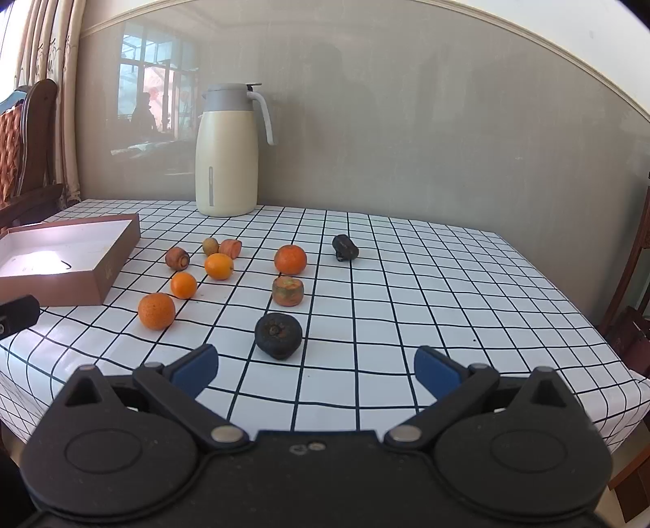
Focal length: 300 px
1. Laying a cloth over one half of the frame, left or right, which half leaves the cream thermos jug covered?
left
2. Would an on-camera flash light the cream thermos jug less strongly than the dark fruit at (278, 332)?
yes
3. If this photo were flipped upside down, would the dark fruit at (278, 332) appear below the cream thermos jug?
no
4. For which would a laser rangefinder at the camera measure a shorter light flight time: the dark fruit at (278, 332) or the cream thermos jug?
the dark fruit
